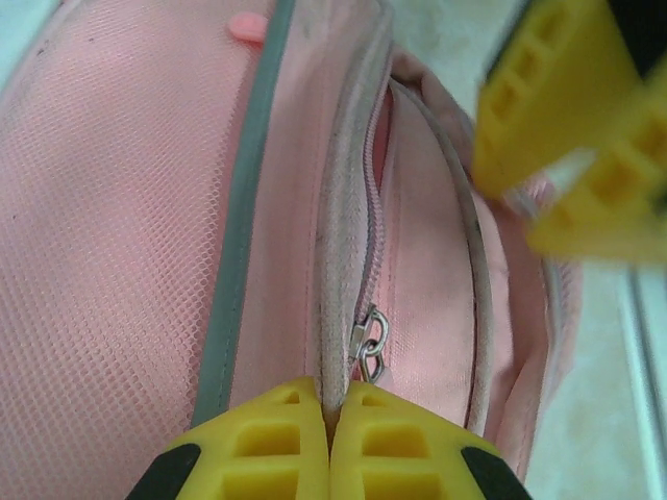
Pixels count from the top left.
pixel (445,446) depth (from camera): 6cm
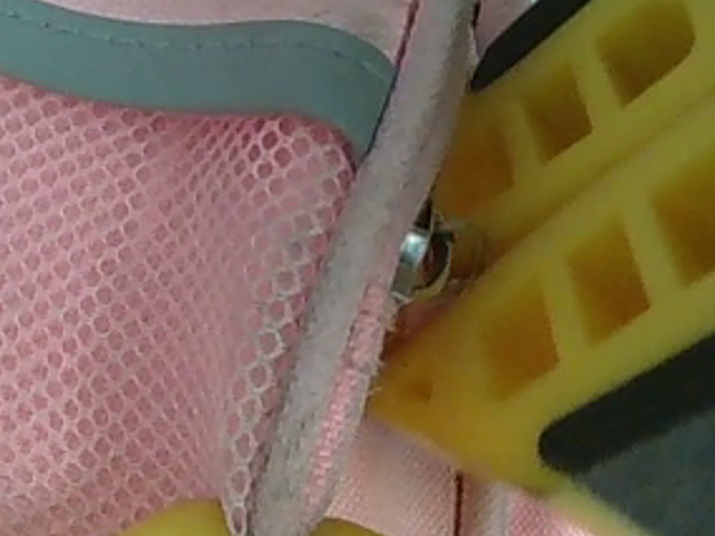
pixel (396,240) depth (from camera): 9cm
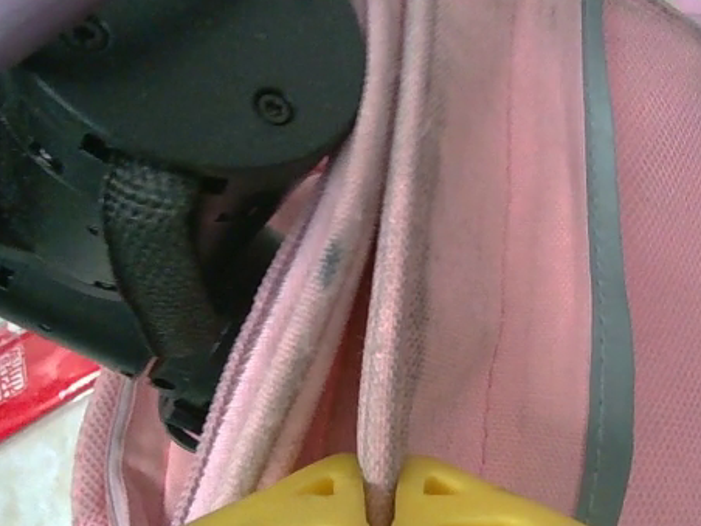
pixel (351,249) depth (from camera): 10cm
